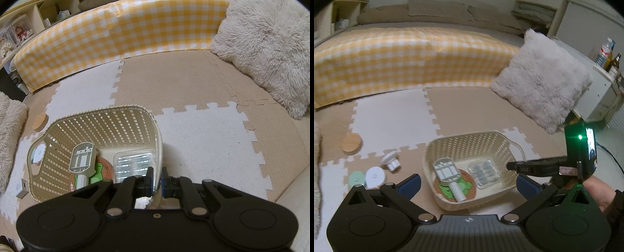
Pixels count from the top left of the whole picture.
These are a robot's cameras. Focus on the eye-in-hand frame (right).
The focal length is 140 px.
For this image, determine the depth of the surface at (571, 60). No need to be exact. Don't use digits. four hundred three millimetres
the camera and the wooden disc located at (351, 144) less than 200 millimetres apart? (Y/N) N
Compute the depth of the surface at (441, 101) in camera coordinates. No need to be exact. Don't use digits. five hundred ten millimetres
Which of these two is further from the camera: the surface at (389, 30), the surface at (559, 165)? the surface at (389, 30)
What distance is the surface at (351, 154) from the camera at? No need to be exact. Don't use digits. two hundred ninety millimetres
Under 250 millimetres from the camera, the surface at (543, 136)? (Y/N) N
